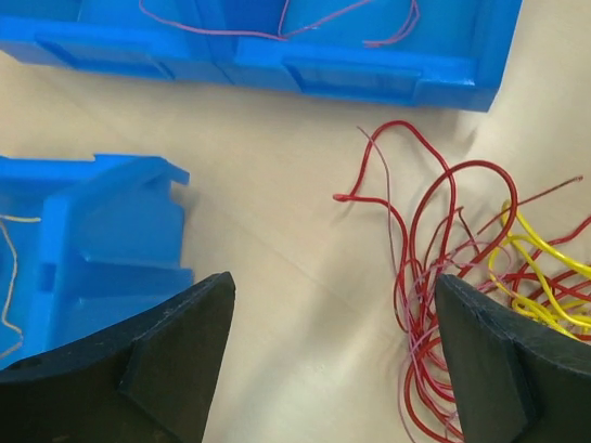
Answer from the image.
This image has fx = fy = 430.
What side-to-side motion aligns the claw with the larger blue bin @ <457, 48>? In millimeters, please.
74 mm to the right, approximately.
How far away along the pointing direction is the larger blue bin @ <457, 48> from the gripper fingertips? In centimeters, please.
It's 17.8 cm.
